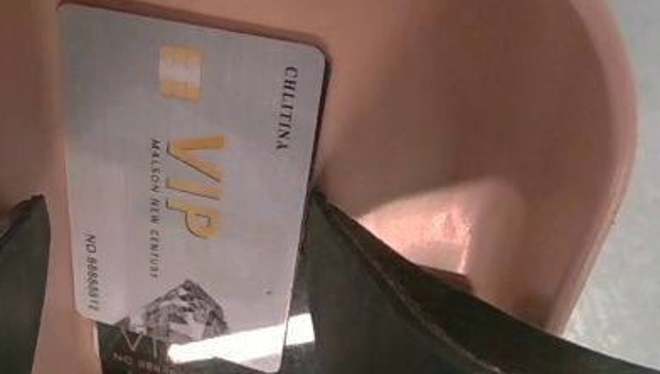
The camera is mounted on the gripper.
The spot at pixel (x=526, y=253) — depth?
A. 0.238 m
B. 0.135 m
B. 0.135 m
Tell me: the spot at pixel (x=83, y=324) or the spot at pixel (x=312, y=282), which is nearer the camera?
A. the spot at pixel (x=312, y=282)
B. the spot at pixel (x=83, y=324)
A. the spot at pixel (x=312, y=282)
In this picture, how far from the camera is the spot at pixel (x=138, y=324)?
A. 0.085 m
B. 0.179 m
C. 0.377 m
B. 0.179 m
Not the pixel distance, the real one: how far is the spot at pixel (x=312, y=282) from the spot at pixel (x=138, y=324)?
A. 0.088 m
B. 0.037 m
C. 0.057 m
C. 0.057 m
